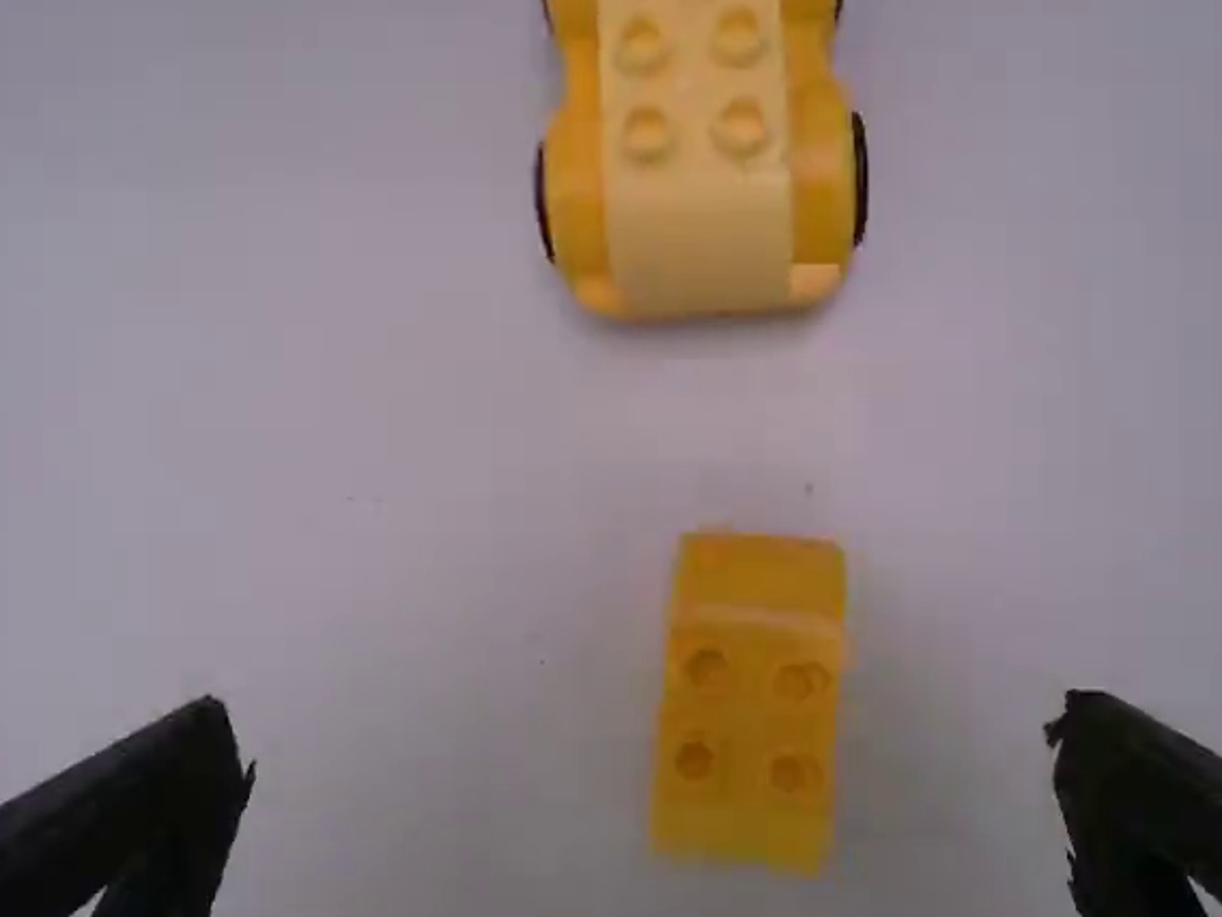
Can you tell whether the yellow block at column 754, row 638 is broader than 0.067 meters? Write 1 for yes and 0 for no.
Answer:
0
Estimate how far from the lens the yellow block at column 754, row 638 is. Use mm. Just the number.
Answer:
146
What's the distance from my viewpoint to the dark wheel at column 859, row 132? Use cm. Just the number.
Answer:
15.1
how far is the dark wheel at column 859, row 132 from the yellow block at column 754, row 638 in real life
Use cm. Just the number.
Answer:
9.2
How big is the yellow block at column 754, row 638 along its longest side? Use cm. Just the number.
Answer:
5.7
